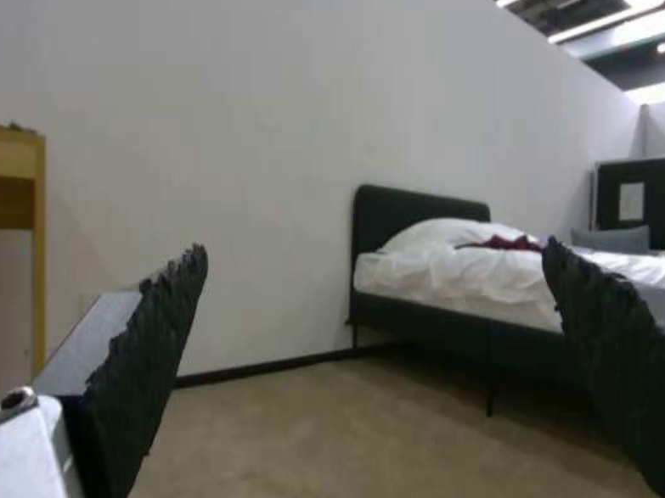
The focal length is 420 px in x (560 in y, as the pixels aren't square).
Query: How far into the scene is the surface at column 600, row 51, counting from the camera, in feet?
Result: 22.4
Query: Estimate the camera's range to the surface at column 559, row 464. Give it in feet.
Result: 4.6
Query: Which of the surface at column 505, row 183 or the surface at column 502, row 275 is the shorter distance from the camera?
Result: surface at column 502, row 275
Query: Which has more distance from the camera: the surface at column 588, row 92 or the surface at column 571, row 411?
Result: surface at column 588, row 92
